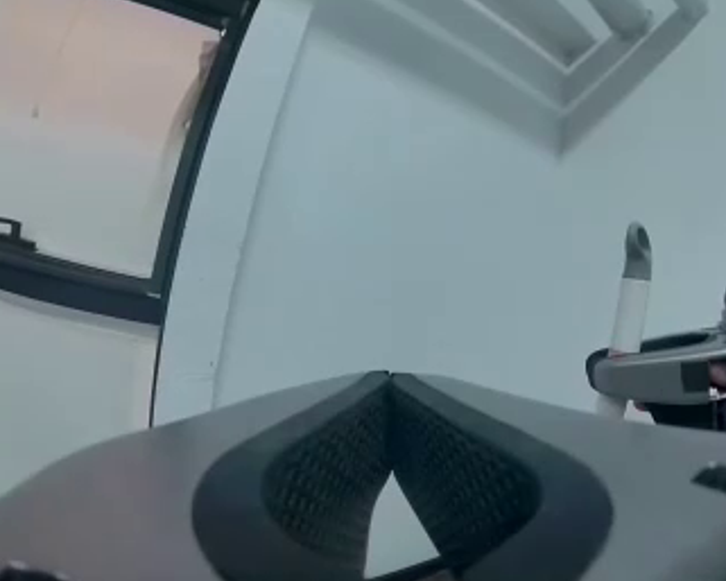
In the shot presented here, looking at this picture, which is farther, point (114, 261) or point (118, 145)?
point (114, 261)

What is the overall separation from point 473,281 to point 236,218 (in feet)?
2.098

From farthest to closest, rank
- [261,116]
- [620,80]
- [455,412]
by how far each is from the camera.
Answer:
[620,80] > [261,116] > [455,412]

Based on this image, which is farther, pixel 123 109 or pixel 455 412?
pixel 123 109

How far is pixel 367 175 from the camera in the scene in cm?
72.7

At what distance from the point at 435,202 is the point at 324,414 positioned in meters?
0.794

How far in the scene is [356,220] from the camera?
74.1cm

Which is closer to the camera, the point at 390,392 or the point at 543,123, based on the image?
the point at 390,392

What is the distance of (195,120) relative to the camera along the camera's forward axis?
2.527ft

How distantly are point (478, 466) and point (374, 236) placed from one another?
70.8 cm

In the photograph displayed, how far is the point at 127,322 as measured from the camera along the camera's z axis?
83.2 cm

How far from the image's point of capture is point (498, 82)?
84.0cm

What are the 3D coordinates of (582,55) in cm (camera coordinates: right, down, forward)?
(80.8, -82.5, 90.3)

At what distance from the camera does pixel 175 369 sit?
0.604 meters

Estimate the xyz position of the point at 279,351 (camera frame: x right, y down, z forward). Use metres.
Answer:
(-0.174, 0.131, 0.728)

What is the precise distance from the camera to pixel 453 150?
2.670ft

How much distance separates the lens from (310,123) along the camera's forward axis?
2.124 ft

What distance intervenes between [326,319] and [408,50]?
0.679 metres

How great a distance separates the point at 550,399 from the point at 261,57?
1213 mm

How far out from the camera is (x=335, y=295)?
758 millimetres

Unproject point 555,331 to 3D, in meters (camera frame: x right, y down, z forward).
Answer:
(0.609, 0.152, 1.022)

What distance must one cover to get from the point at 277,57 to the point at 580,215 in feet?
3.232

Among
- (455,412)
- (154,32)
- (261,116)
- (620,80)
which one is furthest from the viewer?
(620,80)
